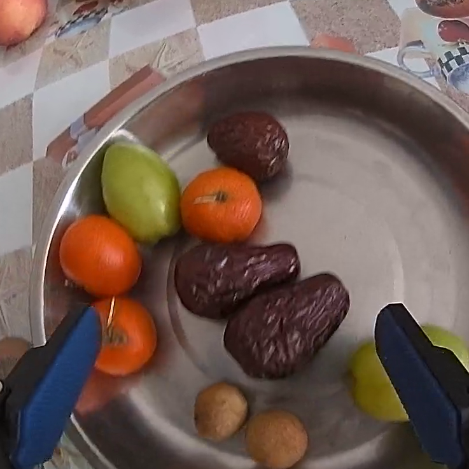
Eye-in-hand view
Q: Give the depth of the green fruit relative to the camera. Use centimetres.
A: around 12.2 cm
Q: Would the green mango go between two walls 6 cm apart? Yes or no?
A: yes
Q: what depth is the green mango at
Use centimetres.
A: around 17.3 cm
